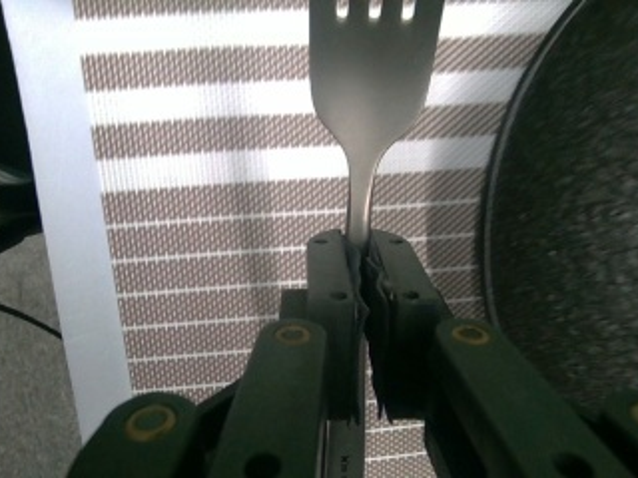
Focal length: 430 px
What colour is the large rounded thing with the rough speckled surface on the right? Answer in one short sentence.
It is black.
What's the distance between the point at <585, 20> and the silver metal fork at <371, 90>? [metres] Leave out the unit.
0.083
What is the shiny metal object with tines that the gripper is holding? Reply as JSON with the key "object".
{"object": "fork"}
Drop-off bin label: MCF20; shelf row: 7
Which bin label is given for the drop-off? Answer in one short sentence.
The drop-off bin label is MCF20.
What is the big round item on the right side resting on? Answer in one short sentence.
It is resting on a striped woven mat.
